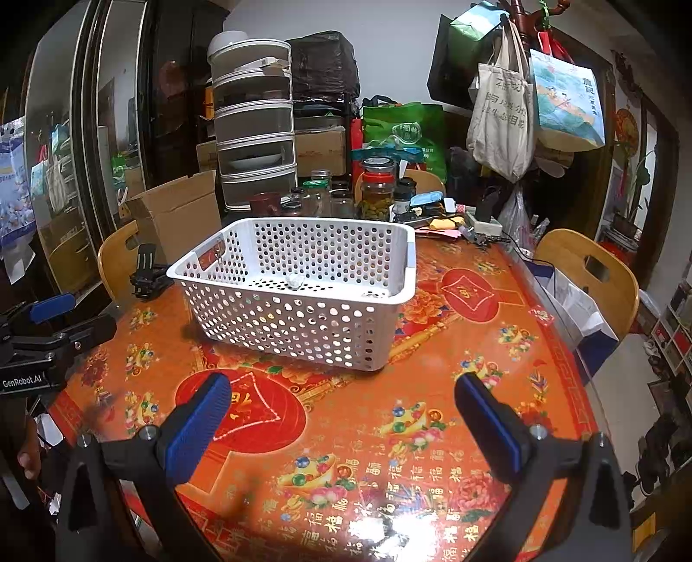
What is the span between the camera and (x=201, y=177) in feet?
1.84

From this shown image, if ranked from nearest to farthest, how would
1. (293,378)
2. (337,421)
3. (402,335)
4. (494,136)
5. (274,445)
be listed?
(274,445), (337,421), (293,378), (402,335), (494,136)

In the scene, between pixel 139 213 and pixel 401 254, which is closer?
pixel 401 254

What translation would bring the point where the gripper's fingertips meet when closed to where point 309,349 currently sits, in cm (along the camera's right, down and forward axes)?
(-3.9, 2.3, 17.0)

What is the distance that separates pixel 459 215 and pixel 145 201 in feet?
2.69

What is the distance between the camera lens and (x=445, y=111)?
1.02m

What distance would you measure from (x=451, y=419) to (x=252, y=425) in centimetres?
22.3

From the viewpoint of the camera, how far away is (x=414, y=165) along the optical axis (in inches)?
41.10

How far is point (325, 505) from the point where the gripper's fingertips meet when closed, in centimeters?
16.8

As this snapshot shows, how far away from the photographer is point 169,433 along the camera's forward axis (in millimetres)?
64

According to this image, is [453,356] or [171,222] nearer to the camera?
[453,356]

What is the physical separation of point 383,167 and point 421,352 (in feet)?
1.76

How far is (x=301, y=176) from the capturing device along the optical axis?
42.31 inches

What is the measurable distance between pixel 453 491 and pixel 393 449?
79mm

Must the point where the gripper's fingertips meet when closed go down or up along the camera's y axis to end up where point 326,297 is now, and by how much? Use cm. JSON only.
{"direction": "up", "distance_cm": 3.6}

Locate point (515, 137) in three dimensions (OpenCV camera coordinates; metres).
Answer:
(0.542, -0.500, 0.590)

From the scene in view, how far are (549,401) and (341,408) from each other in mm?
274

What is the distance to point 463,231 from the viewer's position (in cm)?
63.6

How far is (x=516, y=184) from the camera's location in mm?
742

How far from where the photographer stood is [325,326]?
270mm

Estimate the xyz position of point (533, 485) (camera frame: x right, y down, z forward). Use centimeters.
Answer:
(5.0, 5.0, 4.2)

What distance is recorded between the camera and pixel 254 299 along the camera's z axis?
263 millimetres

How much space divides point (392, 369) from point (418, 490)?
158 mm

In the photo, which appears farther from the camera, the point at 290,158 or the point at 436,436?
the point at 290,158

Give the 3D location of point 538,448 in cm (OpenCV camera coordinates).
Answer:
(5.9, 4.6, 5.4)

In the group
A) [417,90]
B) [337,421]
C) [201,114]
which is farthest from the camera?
[417,90]

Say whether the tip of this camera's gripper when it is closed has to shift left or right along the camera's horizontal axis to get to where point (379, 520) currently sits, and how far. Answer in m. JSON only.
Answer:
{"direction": "right", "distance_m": 0.032}
